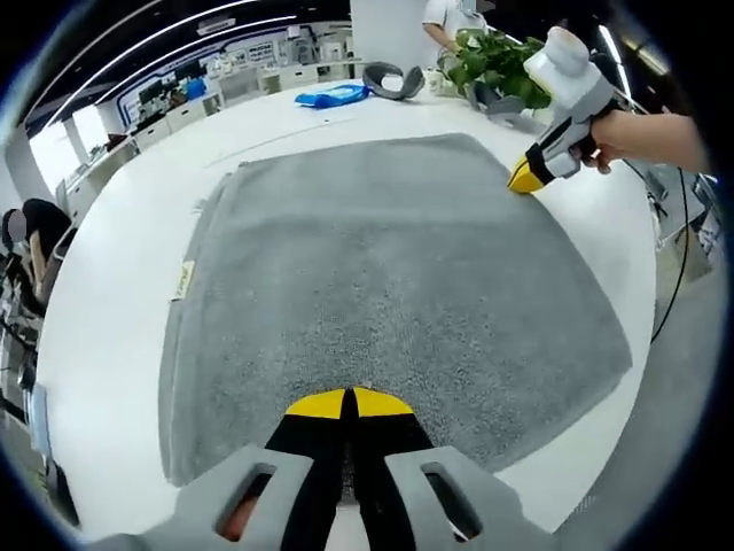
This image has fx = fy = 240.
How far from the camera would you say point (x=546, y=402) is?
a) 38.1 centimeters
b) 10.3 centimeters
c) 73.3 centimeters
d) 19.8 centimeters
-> b
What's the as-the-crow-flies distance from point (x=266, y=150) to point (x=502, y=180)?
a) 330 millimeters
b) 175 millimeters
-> a
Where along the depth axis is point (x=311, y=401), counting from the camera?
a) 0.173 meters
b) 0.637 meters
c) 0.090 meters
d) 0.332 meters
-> c
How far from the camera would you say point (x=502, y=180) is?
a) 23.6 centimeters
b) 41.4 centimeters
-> a
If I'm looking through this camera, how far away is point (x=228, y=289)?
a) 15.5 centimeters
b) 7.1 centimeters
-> a
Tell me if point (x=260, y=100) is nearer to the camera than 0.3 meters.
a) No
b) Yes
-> a
